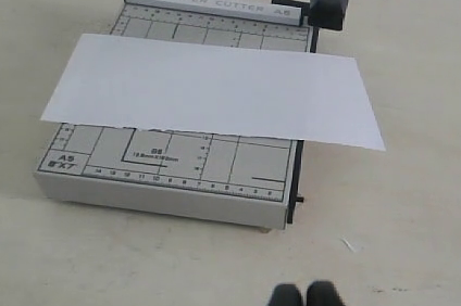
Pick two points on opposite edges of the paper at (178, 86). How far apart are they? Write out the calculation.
Real size ≈ 25.0 cm
Endpoints: (62, 77), (369, 103)
Apparent size = √((369 - 62)² + (103 - 77)²) = 308 px
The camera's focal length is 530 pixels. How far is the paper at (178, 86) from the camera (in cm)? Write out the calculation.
Distance from the camera = focal length · real size / apparent size = 530 · 25.0 / 308 = 43.0 cm
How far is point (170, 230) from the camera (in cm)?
39.5
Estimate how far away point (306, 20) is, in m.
0.504
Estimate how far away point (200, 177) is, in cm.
38.1
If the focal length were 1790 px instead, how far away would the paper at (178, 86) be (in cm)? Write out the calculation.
Distance from the camera = focal length · real size / apparent size = 1790 · 25.0 / 308 = 145.3 cm
